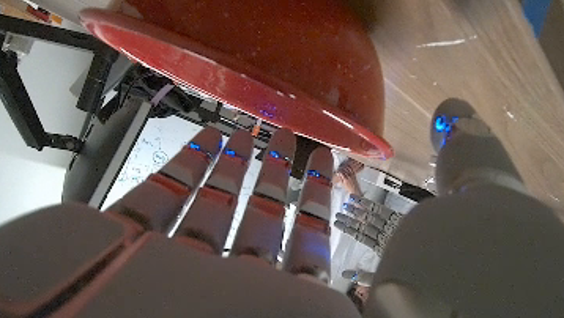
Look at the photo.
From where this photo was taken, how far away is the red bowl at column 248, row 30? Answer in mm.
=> 124 mm
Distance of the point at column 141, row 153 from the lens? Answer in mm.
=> 2254 mm
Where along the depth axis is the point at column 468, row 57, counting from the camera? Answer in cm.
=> 16.2 cm
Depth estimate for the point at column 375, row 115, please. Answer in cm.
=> 14.9 cm
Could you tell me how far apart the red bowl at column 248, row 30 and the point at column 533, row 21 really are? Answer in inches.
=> 4.2 in
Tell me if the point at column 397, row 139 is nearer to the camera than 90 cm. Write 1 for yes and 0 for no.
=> 1
